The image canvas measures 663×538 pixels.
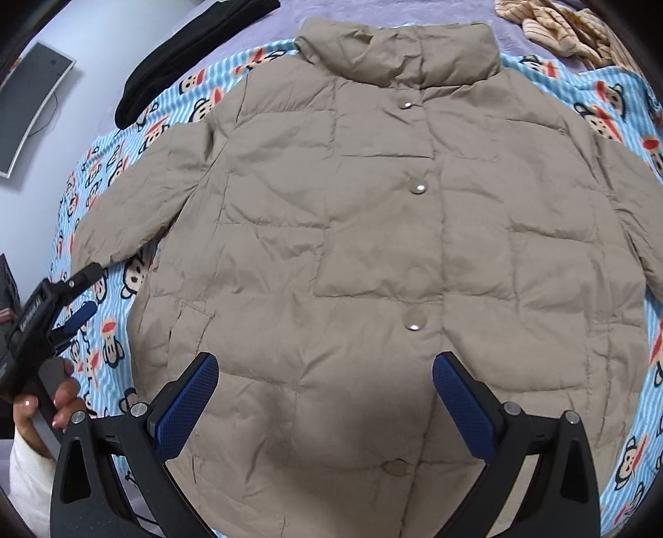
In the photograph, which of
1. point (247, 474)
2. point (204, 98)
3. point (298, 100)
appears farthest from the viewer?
point (204, 98)

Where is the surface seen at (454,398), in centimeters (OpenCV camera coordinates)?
(5.2, 4.7, 8.5)

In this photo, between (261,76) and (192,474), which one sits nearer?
(192,474)

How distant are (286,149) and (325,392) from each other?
0.675 feet

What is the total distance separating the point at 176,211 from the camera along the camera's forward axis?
9.06 inches

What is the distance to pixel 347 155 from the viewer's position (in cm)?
19.9

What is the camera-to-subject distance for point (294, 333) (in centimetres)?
16.5

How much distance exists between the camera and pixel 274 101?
0.706ft

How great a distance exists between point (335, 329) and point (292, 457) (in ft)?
0.333

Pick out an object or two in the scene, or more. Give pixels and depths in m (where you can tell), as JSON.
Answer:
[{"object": "blue striped monkey-print blanket", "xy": [647, 421]}, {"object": "beige puffer jacket", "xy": [373, 248], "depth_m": 0.169}, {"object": "tan striped plush cloth", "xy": [559, 29]}, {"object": "folded black garment", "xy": [186, 62]}]

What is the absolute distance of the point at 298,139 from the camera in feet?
0.690

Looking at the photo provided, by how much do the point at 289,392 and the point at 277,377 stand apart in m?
0.013

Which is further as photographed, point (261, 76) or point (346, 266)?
point (261, 76)

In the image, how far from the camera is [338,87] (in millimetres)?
207

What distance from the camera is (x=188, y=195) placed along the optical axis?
8.99 inches

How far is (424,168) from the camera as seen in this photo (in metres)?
0.182

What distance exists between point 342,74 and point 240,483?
1.330 feet

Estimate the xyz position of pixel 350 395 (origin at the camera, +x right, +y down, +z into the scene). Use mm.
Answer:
(16, 68, 143)
